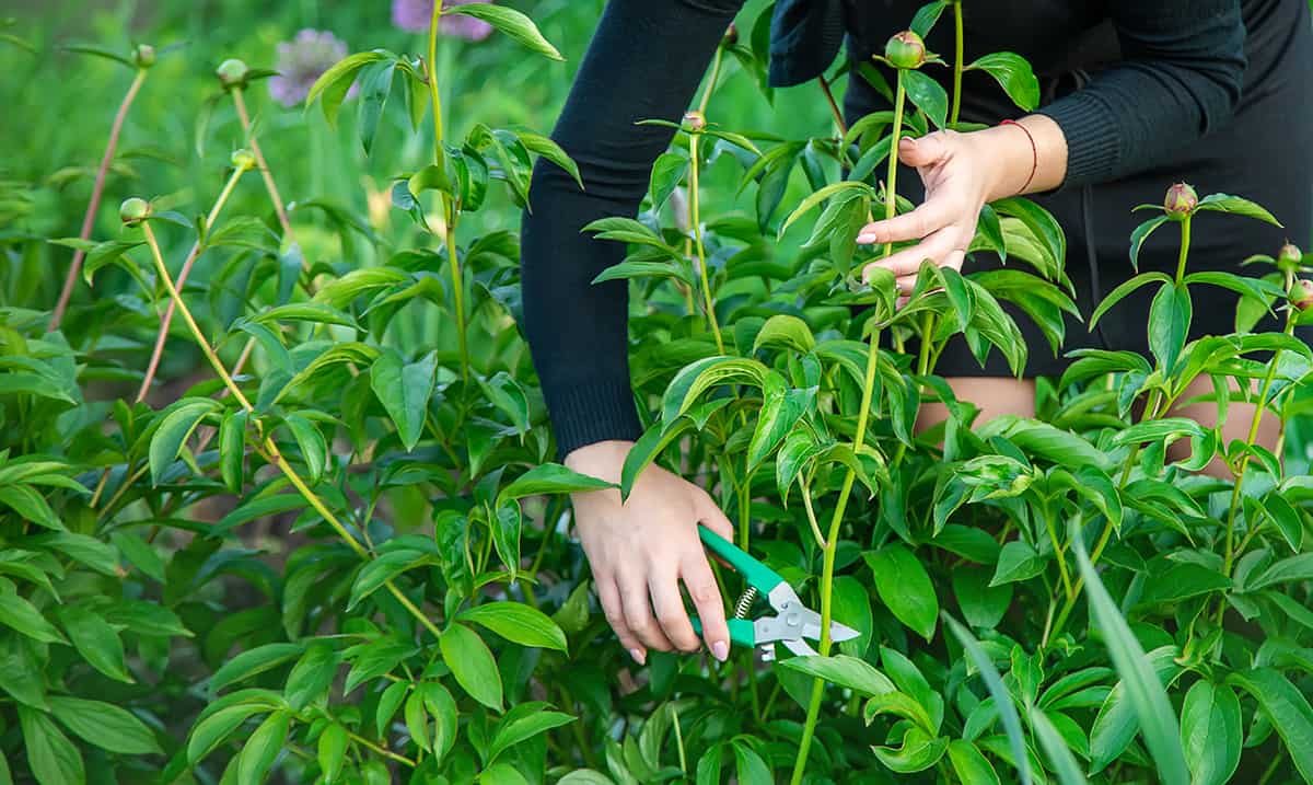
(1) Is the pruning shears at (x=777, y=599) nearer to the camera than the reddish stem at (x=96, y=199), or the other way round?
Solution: The pruning shears.
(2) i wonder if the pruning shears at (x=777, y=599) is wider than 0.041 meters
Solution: Yes.
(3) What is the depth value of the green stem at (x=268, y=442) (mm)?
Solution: 1629 millimeters.
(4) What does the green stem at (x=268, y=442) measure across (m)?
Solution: 0.006 meters.
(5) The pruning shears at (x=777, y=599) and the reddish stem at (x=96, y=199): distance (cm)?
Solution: 88.7 centimeters.
